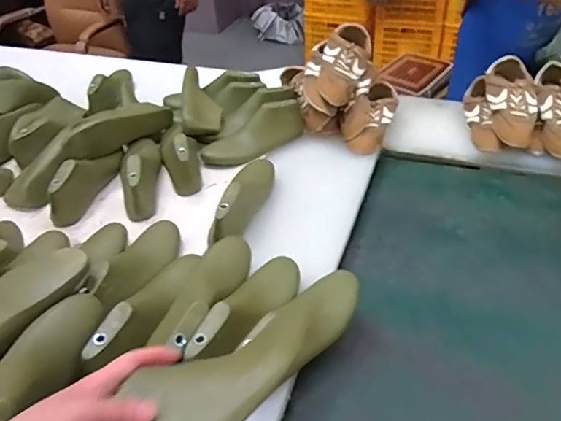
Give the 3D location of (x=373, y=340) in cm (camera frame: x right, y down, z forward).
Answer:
(14.7, 20.3, 78.5)

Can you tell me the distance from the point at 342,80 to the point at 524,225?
0.489 meters

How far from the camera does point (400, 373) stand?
2.412 feet

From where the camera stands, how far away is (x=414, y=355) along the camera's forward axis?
75.6 cm

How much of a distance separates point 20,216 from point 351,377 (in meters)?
0.708

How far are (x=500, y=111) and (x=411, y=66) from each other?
88.9cm

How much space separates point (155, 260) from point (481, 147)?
0.754 metres

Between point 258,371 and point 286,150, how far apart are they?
75.1 cm

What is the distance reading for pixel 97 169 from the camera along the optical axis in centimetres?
106.2

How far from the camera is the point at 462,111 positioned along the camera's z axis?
4.034ft

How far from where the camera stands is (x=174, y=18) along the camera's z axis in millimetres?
2195

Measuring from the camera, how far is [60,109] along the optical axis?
124.5 cm

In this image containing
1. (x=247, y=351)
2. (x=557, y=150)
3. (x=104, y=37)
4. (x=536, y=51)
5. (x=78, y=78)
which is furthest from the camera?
(x=104, y=37)

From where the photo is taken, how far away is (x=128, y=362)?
17.06 inches

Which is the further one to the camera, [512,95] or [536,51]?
[536,51]

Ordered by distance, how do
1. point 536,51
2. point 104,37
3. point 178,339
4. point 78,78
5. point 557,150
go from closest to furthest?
point 178,339 < point 557,150 < point 536,51 < point 78,78 < point 104,37

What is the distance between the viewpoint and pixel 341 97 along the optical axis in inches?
44.20

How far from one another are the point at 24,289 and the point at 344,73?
2.494 feet

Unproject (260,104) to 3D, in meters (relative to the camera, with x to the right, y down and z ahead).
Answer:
(-0.044, -0.244, 1.173)

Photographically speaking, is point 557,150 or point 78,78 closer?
point 557,150

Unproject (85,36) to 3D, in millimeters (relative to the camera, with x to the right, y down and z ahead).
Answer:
(-795, -715, 2139)

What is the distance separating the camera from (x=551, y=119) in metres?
1.071

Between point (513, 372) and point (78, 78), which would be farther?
point (78, 78)
